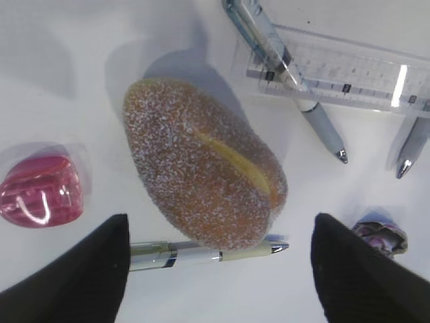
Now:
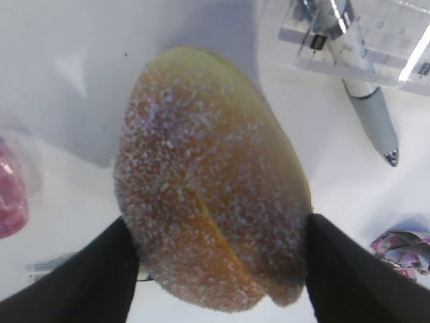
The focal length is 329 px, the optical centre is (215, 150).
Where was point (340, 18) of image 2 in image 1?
[282, 60]
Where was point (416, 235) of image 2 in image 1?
[379, 223]
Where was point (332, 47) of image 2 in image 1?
[280, 78]
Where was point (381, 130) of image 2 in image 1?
[327, 134]
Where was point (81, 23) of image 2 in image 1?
[123, 75]
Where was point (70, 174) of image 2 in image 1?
[111, 179]
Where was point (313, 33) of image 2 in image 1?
[265, 70]
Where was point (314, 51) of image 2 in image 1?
[268, 81]
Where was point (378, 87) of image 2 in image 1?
[318, 102]
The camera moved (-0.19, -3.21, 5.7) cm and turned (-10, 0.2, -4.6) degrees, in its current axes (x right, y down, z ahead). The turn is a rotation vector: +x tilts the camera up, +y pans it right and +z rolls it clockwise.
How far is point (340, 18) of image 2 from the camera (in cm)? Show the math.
In image 1: (282, 60)
Lens distortion: small
Corrected for the turn = (282, 60) rotated by (10, -0.2, 4.6) degrees = (295, 1)
Disparity in x = 295 - 340 = -45 px
Pixels from centre = 295 - 215 = 80 px
Depth = (focal length * move right - pixels from centre * move ahead) / disparity = (329 * (-0.19) - 80 * 5.7) / (-45) = (-62.51 - 456) / (-45) = -518.51 / (-45) = 11.5 cm
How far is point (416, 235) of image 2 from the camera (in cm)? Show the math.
In image 1: (379, 223)
Lens distortion: small
Corrected for the turn = (379, 223) rotated by (10, -0.2, 4.6) degrees = (369, 177)
Disparity in y = 177 - 235 = -58 px
Pixels from centre = 177 - 150 = 27 px
Depth = (focal length * move down - pixels from centre * move ahead) / disparity = (329 * (-3.21) - 27 * 5.7) / (-58) = (-1056.09 - 153.9) / (-58) = -1209.99 / (-58) = 20.9 cm
